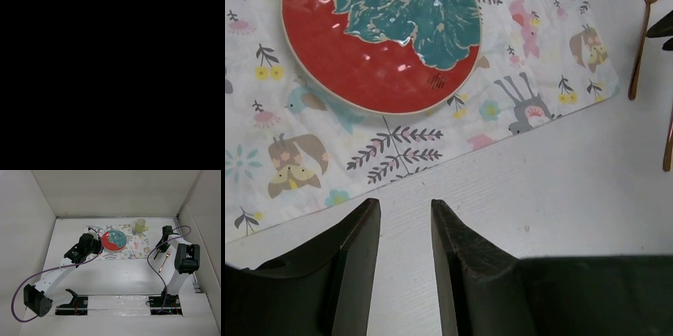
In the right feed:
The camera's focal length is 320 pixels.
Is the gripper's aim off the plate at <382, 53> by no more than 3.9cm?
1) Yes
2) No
2
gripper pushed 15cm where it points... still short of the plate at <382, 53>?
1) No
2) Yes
2
